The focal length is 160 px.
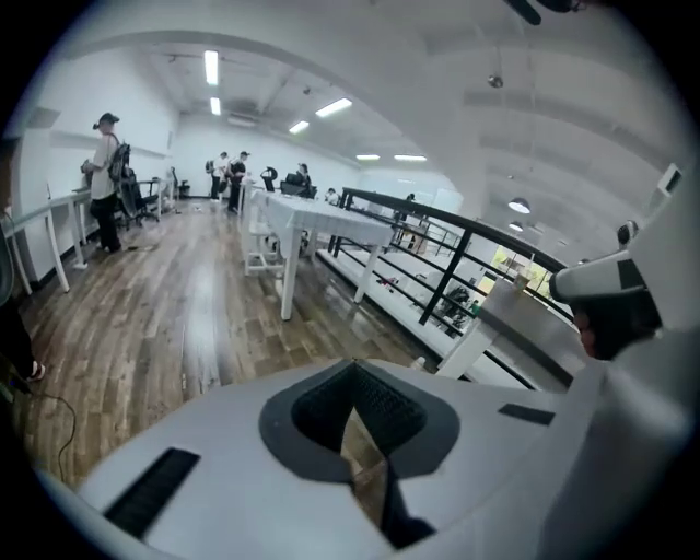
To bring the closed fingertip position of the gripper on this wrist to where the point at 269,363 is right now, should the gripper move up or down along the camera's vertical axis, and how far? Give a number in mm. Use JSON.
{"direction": "down", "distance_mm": 407}

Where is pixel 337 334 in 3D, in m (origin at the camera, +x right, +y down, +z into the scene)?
(-0.115, 0.392, 1.155)

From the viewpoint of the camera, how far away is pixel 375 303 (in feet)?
5.155

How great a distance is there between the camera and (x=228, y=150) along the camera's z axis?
361.2cm

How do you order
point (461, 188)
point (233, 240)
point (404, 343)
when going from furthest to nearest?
1. point (461, 188)
2. point (233, 240)
3. point (404, 343)

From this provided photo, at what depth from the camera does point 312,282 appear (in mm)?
1678

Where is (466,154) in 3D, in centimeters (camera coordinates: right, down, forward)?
(277.3, -307.9, 301.4)

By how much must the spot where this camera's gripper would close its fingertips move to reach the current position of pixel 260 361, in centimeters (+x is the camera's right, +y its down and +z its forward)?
(-51.6, 39.6, 67.8)

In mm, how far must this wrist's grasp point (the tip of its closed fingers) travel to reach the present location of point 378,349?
1121

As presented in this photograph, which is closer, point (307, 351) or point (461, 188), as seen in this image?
point (307, 351)

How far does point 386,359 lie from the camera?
3.478 feet

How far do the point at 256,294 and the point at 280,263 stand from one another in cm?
69.9

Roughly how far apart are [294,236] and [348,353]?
2.581 ft

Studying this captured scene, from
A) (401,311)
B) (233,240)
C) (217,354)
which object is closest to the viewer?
(217,354)

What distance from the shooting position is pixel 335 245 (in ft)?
7.494

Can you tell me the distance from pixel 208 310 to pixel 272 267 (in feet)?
2.472

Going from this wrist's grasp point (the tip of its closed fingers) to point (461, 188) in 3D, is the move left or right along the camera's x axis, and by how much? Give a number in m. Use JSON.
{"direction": "right", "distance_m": 2.995}

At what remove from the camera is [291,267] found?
0.934m

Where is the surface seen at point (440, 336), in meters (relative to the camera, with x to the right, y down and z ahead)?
(0.749, 0.489, 1.295)

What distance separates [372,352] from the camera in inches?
42.59

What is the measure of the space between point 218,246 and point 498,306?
8.430ft

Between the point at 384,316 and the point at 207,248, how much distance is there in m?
2.204

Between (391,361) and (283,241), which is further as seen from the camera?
(391,361)

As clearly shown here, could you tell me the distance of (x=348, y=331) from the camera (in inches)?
47.35

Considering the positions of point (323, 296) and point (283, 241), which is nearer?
point (283, 241)

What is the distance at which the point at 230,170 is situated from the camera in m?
2.934

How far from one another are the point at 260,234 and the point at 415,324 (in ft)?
5.113
